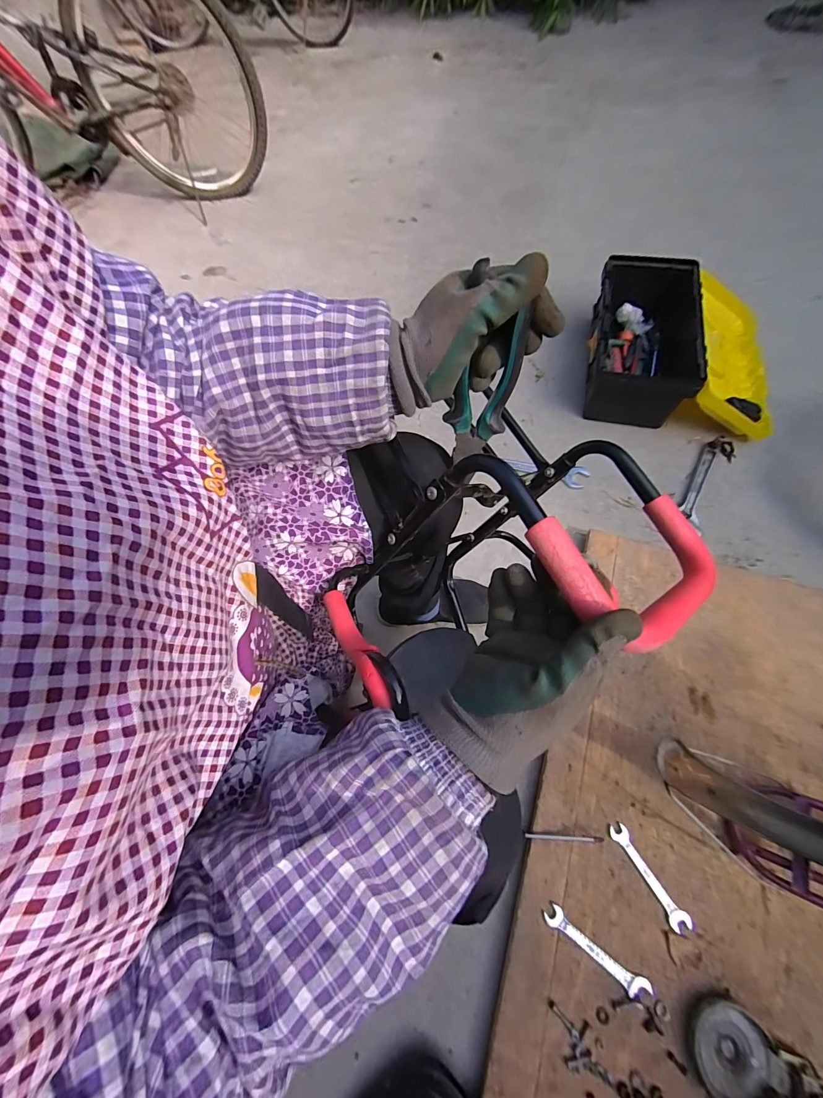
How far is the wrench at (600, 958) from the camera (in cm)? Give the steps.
Opposite edges: (544, 910), (651, 999)
Actual size across the line of sight ~ 20.5 cm
Size in the image = sqrt((651 - 544)**2 + (999 - 910)**2) = 139 px
Focal length ~ 380 px
Distance from the camera = focal length * actual size / size in the image = 380 * 20.5 / 139 = 56.0 cm
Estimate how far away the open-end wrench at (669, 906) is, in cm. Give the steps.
Opposite edges: (614, 824), (688, 935)
Actual size across the line of sight ~ 20.7 cm
Size in the image = sqrt((688 - 614)**2 + (935 - 824)**2) = 133 px
Distance from the camera = focal length * actual size / size in the image = 380 * 20.7 / 133 = 59.1 cm
